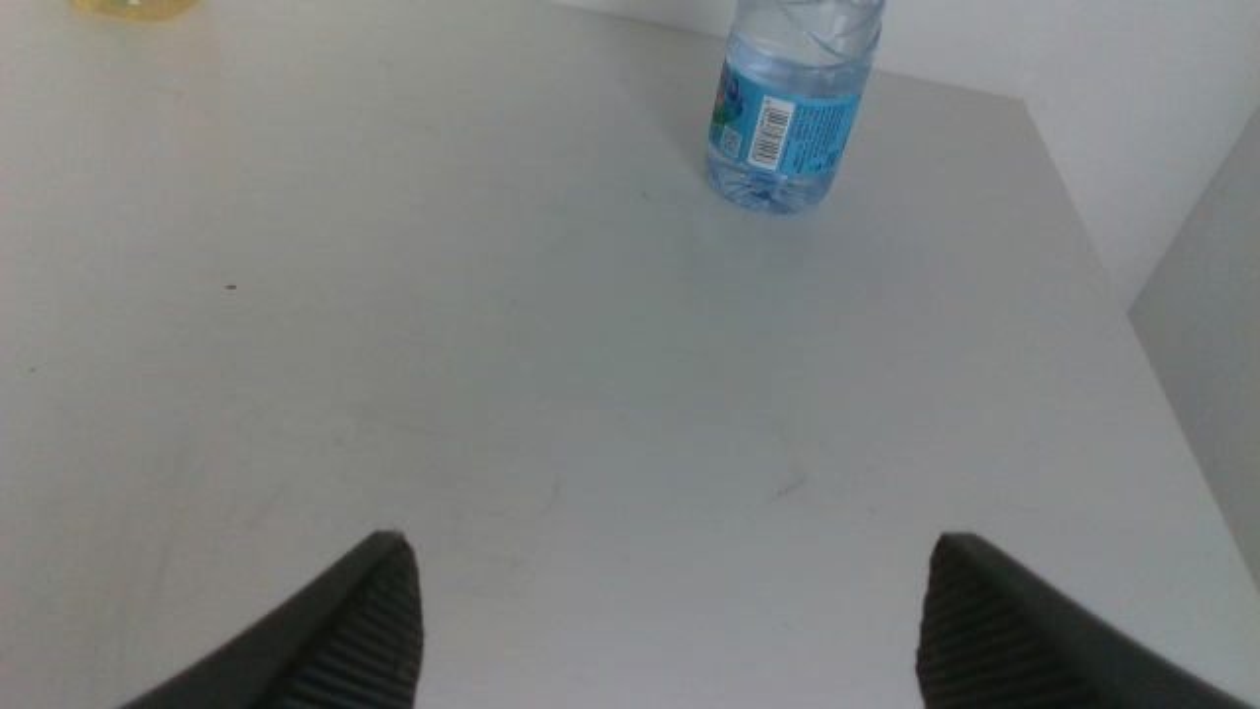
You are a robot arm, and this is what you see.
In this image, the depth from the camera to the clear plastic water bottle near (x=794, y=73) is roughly 0.383 metres.
